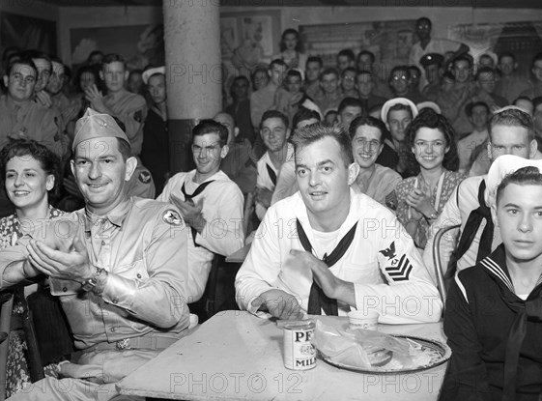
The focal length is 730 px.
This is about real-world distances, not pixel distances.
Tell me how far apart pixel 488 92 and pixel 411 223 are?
388 cm

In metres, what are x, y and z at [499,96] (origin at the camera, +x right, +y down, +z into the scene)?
(2.50, -1.14, 7.97)

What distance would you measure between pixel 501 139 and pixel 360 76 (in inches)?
183

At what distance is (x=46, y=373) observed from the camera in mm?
2742

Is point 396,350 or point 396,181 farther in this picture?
point 396,181

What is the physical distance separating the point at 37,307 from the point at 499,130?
7.89 ft

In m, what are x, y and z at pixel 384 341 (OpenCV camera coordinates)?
(0.32, 0.40, 2.08)

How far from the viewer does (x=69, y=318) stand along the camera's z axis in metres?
2.76

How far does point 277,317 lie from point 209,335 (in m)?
0.29

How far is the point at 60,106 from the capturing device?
6923mm

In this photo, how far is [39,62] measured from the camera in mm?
6492

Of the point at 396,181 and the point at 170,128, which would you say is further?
the point at 170,128

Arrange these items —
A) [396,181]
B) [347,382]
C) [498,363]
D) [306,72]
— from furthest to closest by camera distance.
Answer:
[306,72]
[396,181]
[498,363]
[347,382]

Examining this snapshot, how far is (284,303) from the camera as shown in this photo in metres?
2.55

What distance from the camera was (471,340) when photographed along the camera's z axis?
7.65ft

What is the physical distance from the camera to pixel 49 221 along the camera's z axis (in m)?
3.34

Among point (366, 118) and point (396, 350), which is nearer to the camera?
point (396, 350)

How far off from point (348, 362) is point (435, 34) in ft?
29.4

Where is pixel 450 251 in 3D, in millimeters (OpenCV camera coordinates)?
(877, 250, 3567)

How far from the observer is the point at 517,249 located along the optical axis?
2314 mm

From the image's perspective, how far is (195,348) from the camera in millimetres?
2235

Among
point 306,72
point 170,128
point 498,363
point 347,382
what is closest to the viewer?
point 347,382

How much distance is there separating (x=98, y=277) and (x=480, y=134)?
465 cm
